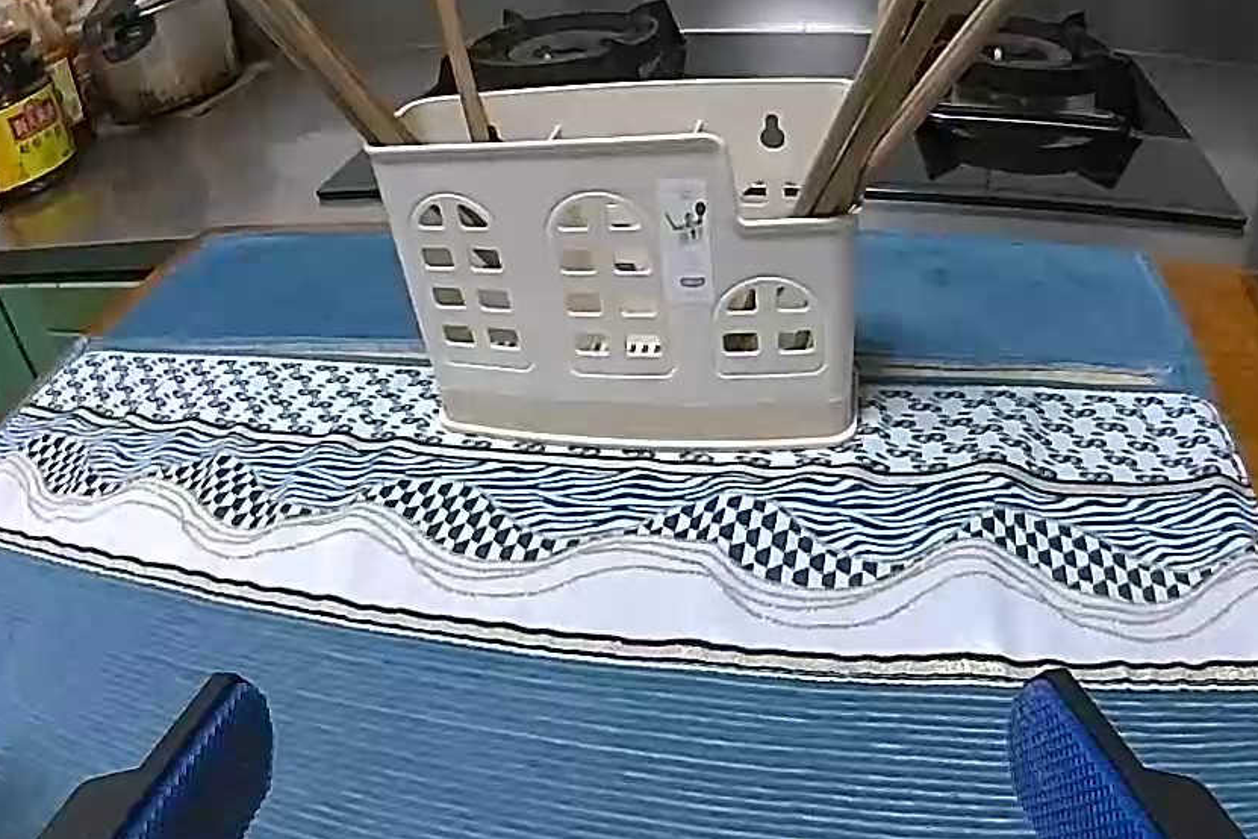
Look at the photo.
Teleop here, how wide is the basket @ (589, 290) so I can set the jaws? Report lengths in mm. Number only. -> 183
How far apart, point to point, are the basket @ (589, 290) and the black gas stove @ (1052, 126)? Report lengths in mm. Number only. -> 540
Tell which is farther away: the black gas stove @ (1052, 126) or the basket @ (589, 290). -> black gas stove
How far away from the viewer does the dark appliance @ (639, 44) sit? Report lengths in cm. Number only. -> 81.5
